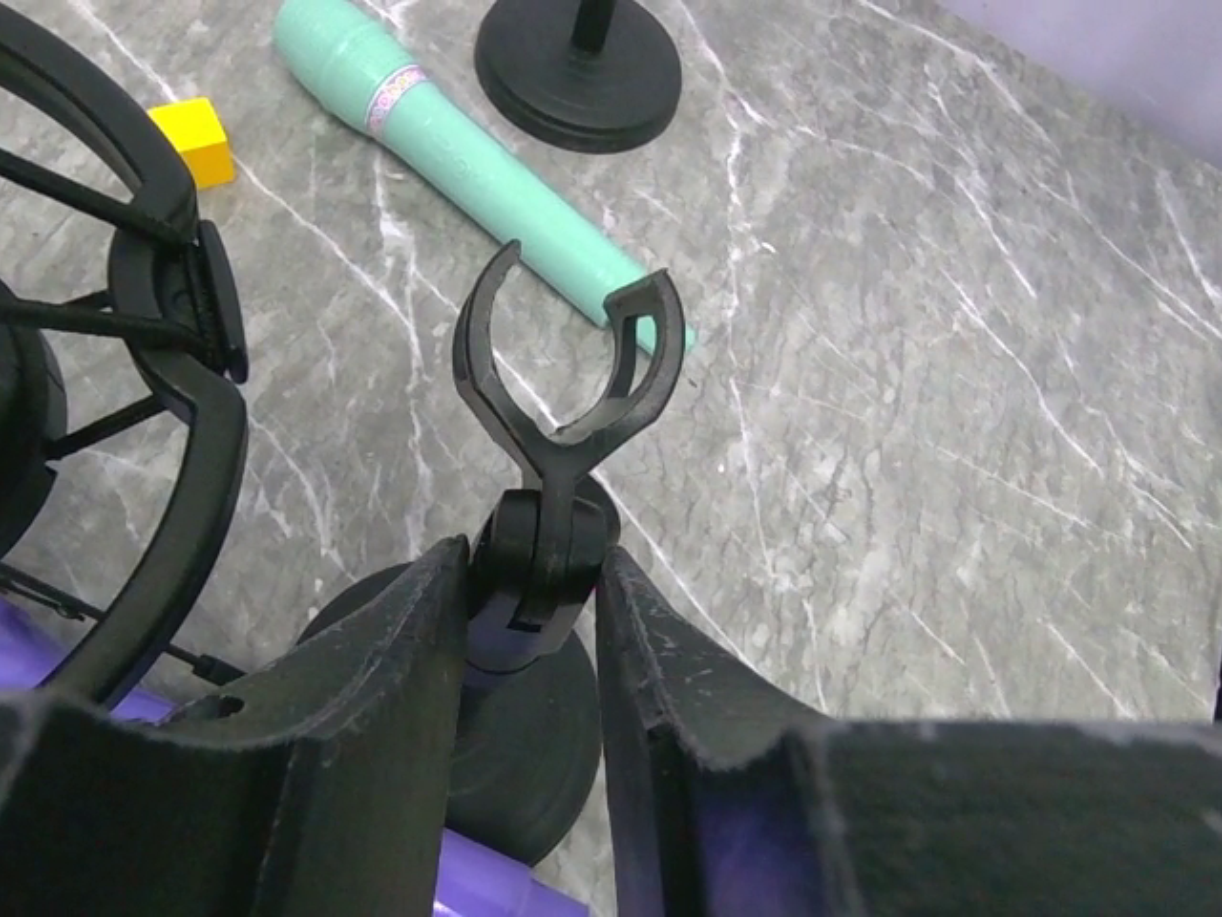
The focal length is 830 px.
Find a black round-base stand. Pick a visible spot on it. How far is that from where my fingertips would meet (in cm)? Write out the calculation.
Where the fingertips would meet: pixel (533, 560), depth ≈ 14.9 cm
Black round-base stand: pixel (577, 62), depth ≈ 41.8 cm
Forward = object depth - fingertip depth = 41.8 - 14.9 = 26.9 cm
Right of the fingertips ≈ 1.1 cm
Down from the fingertips ≈ -22.2 cm
Straight-line distance = √(forward² + right² + down²) = √(26.9² + 1.1² + (-22.2)²) = 34.9 cm
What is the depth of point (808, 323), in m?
0.405
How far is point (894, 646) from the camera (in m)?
0.348
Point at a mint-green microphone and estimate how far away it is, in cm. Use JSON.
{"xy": [352, 65], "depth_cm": 35.8}
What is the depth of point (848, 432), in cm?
38.6
